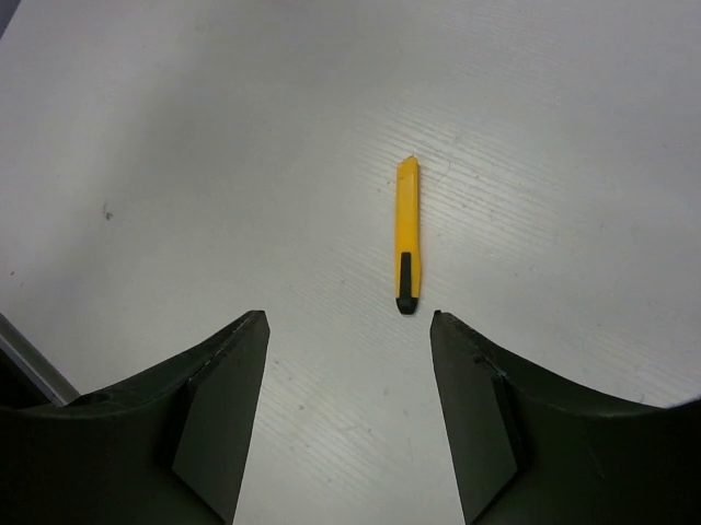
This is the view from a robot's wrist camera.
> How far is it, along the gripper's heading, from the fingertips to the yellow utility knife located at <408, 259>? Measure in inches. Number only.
3.8
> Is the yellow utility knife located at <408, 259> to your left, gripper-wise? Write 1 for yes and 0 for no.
0
